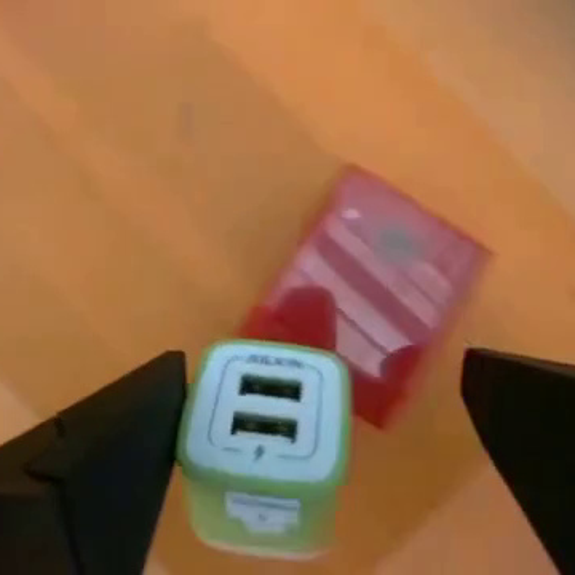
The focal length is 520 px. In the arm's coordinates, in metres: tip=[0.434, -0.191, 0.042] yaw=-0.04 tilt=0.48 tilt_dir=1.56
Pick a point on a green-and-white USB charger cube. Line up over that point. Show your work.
Green-and-white USB charger cube: at (256, 440)
Going straight down, the gripper lands at: (331, 372)
Error right in the image ≈ -0.015 m
Error up in the image ≈ -0.012 m
Image right, in the arm's axes = (cos(yaw), sin(yaw)) = (cos(-0.04), sin(-0.04)) = (0.999, -0.040)
Image up, in the arm's axes = (-sin(yaw), cos(yaw)) = (0.040, 0.999)
Move = error right × image right + error up × image up = -0.015 × (0.999, -0.040) + (-0.012) × (0.040, 0.999) = (-0.015, -0.011) m
New position = tip + move = (0.434, -0.191) + (-0.015, -0.011) = (0.419, -0.202) m
Distance to move = √((-0.015)² + (-0.011)²) = 0.019 m
Lined up already (within 0.02 m)? 0.019 < 0.02, so yes
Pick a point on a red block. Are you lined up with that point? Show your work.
Red block: at (388, 296)
Going straight down, the gripper lands at: (331, 372)
Error right in the image ≈ 0.017 m
Error up in the image ≈ 0.019 m
Image right, in the arm's axes = (cos(yaw), sin(yaw)) = (cos(-0.04), sin(-0.04)) = (0.999, -0.040)
Image up, in the arm's axes = (-sin(yaw), cos(yaw)) = (0.040, 0.999)
Move = error right × image right + error up × image up = 0.017 × (0.999, -0.040) + 0.019 × (0.040, 0.999) = (0.018, 0.018) m
New position = tip + move = (0.434, -0.191) + (0.018, 0.018) = (0.452, -0.173) m
Distance to move = √(0.018² + 0.018²) = 0.025 m
Lined up (within 0.02 m)? 0.025 ≥ 0.02, so no
